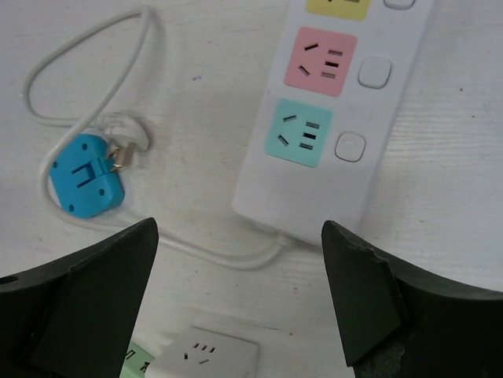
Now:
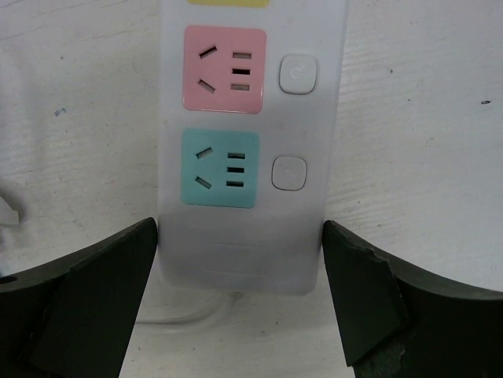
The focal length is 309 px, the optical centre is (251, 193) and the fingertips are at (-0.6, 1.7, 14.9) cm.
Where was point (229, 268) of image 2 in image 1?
[285, 211]
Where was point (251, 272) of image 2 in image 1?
[301, 218]
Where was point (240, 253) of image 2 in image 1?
[296, 201]
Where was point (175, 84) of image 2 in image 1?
[282, 66]
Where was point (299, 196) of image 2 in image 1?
[354, 167]
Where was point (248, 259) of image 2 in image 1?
[301, 207]
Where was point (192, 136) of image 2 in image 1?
[284, 104]
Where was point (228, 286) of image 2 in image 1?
[281, 225]
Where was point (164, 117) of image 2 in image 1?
[268, 88]
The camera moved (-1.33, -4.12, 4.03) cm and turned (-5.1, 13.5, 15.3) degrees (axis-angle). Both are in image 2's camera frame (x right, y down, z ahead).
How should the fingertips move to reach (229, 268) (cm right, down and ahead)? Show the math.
Match in image 1: (285, 211)
Lens distortion: small
With the camera's turn undone = (285, 211) rotated by (5.1, -13.5, -15.3) degrees = (213, 184)
Shift in y = 184 - 268 = -84 px
Pixels from centre = 184 - 193 = -9 px
Depth = (focal length * move down - pixels from centre * move ahead) / shift = (309 * (-4.12) - (-9) * 4.03) / (-84) = (-1273.08 - (-36.27)) / (-84) = -1236.81 / (-84) = 14.7 cm
Right of the camera = (x - centre x) * depth / focal length = (229 - 251) * 14.7 / 309 = -1.0 cm
Down from the camera = (y - centre y) * depth / focal length = (268 - 193) * 14.7 / 309 = 3.6 cm
Offset = (right, down, depth) - fingertips = (-1.0, 3.6, 14.7) - (-0.6, 1.7, 14.9) = (-0.4, 1.9, -0.2) cm
Between the fingers? yes
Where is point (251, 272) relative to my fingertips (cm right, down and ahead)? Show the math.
Match in image 1: (301, 218)
Lens distortion: small
With the camera's turn undone = (301, 218) rotated by (5.1, -13.5, -15.3) degrees = (230, 186)
Shift in y = 186 - 272 = -86 px
Pixels from centre = 186 - 193 = -7 px
Depth = (focal length * move down - pixels from centre * move ahead) / shift = (309 * (-4.12) - (-7) * 4.03) / (-86) = (-1273.08 - (-28.21)) / (-86) = -1244.87 / (-86) = 14.5 cm
Right of the camera = (x - centre x) * depth / focal length = (251 - 251) * 14.5 / 309 = 0.0 cm
Down from the camera = (y - centre y) * depth / focal length = (272 - 193) * 14.5 / 309 = 3.7 cm
Offset = (right, down, depth) - fingertips = (0.0, 3.7, 14.5) - (-0.6, 1.7, 14.9) = (0.6, 2.0, -0.4) cm
Between the fingers? yes
